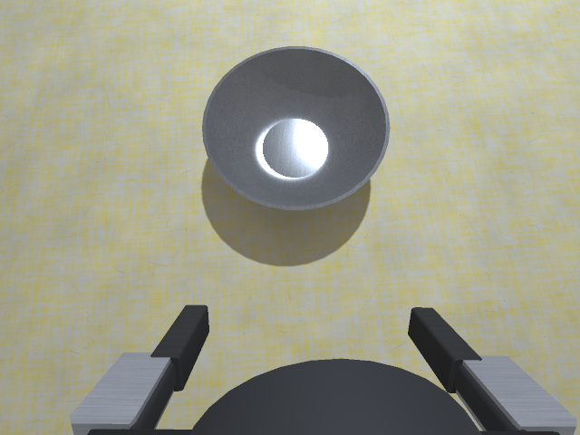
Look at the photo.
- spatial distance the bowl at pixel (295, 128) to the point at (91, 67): 9.4 inches.
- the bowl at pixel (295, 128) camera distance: 9.5 inches.
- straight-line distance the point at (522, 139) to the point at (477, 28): 5.6 inches.
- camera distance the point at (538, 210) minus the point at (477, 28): -2.1 inches.
